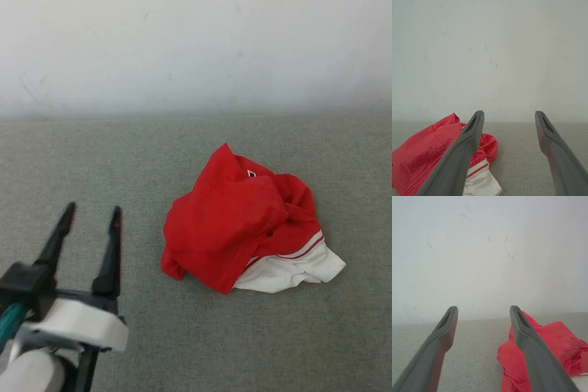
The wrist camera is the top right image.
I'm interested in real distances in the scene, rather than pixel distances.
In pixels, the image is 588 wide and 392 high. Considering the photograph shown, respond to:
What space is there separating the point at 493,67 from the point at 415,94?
1.326 ft

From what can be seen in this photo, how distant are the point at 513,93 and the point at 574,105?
25.8cm

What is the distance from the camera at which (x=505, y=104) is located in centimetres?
59.3

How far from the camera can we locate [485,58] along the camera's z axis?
53.9 centimetres

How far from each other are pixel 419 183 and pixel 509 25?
1.630 ft

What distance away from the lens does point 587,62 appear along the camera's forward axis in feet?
1.457

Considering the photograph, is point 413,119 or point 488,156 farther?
point 413,119

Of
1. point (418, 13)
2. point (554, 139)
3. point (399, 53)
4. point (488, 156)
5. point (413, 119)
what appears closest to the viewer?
point (554, 139)

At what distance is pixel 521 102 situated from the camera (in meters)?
0.571

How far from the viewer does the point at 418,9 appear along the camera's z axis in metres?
0.529

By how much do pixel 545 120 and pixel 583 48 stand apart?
487mm

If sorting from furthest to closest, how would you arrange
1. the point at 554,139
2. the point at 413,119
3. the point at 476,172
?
1. the point at 413,119
2. the point at 476,172
3. the point at 554,139

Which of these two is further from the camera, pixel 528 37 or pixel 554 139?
pixel 528 37

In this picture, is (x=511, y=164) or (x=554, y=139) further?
(x=511, y=164)

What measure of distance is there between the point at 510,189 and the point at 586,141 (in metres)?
0.249

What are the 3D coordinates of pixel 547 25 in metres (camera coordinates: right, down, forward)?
(0.198, -0.251, 0.439)

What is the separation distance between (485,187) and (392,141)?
0.344 meters

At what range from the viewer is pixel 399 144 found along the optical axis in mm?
411

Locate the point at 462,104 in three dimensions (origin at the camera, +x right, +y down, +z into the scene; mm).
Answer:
(-126, 28, 649)

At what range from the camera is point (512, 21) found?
0.464m

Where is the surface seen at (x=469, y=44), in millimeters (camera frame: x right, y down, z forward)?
(-79, -204, 535)

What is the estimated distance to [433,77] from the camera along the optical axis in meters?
0.632

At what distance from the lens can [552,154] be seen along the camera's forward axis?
71 mm
